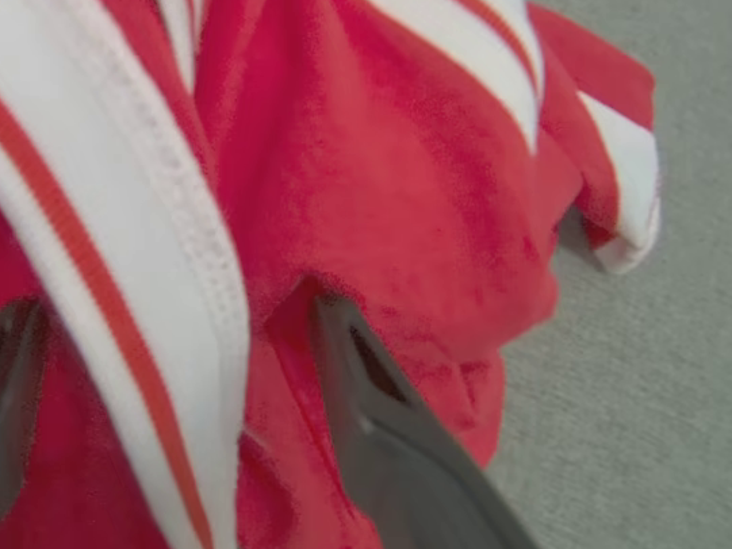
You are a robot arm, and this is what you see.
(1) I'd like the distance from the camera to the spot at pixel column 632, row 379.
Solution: Close to 21.0 cm.
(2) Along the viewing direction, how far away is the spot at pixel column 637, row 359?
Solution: Roughly 21.3 cm.
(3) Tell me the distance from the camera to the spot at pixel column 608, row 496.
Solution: It's about 19.4 cm away.
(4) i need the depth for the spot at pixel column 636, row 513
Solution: Roughly 19.7 cm from the viewpoint.
